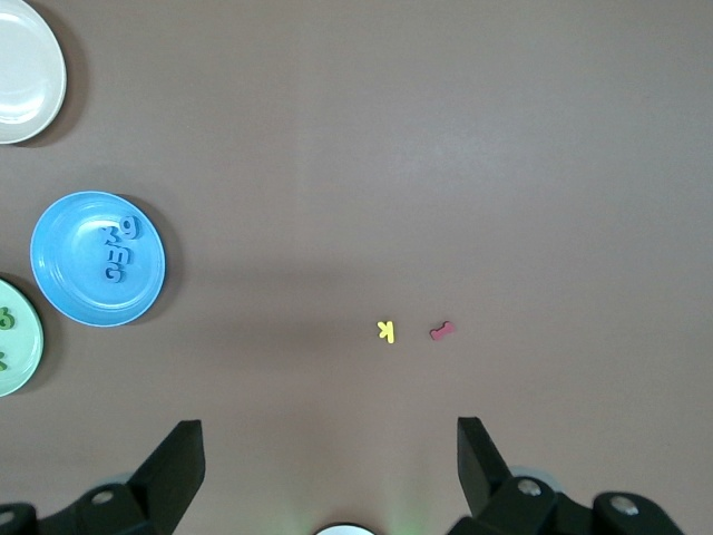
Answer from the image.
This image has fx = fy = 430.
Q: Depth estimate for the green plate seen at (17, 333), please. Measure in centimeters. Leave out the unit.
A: 65.4
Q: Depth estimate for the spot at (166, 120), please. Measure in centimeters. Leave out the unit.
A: 60.7
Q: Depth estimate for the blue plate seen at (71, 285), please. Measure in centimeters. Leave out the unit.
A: 63.7
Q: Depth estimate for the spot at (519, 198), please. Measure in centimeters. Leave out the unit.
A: 60.5
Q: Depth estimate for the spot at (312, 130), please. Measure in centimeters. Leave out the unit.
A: 60.1
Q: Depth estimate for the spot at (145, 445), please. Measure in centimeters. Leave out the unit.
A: 69.2
